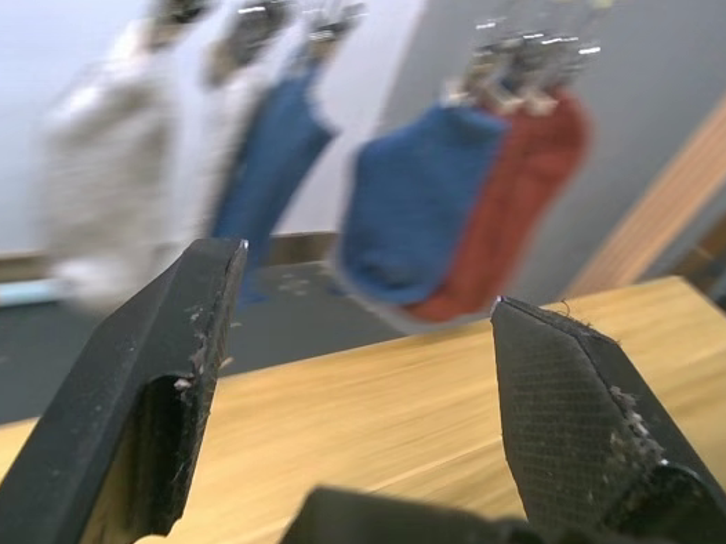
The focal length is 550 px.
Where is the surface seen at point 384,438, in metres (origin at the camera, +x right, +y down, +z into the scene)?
(0.014, 0.115, 0.376)

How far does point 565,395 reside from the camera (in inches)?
3.18

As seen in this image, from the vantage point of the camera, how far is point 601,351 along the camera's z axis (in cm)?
8.0

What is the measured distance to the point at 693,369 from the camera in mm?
469

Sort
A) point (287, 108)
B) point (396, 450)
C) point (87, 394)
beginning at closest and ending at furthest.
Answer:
point (87, 394)
point (287, 108)
point (396, 450)

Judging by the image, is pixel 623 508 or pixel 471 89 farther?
pixel 471 89

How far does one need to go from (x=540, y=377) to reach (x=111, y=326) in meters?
0.065

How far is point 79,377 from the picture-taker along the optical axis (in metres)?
0.062

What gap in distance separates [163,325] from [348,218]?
1.142 ft

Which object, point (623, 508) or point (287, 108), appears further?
point (287, 108)

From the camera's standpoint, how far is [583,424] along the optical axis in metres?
0.076

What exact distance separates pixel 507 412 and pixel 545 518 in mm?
21

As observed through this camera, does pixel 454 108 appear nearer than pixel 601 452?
No

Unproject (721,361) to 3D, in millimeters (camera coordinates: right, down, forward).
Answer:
(311, 77, 484)

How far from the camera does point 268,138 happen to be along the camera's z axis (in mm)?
273

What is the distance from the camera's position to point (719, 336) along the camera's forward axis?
1.683 feet

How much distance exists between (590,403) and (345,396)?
336 millimetres

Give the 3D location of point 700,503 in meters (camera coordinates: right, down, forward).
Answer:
(0.038, 0.026, 0.064)

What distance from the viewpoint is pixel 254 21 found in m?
0.242

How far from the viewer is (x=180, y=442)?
66mm

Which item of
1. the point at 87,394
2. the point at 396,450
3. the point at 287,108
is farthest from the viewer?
the point at 396,450
